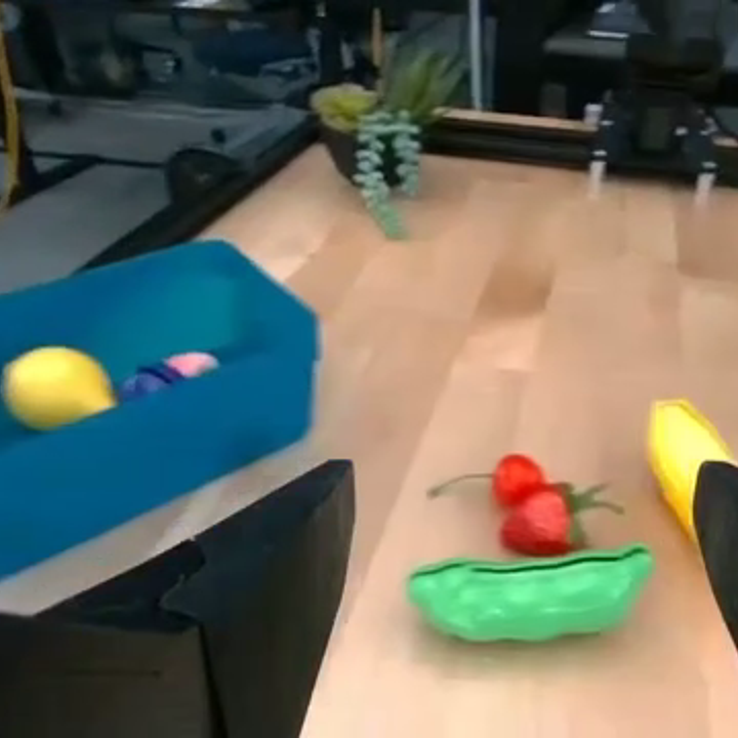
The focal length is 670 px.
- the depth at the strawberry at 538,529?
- I'd say 10.9in.
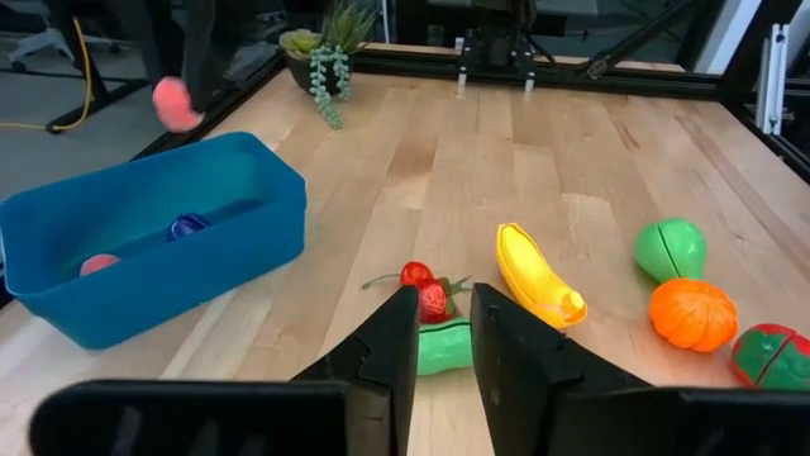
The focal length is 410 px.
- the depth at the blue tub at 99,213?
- I'd say 13.2in.
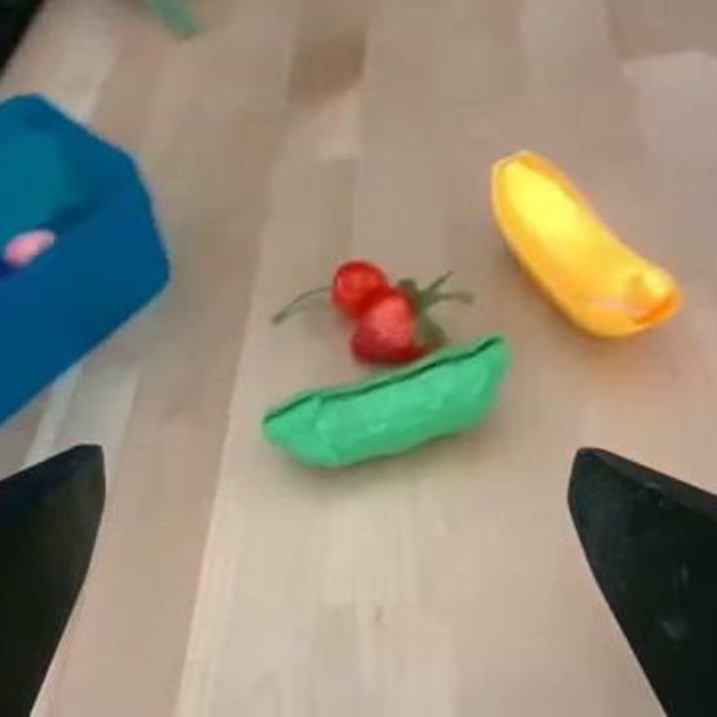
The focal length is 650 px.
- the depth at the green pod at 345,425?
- I'd say 9.1in.
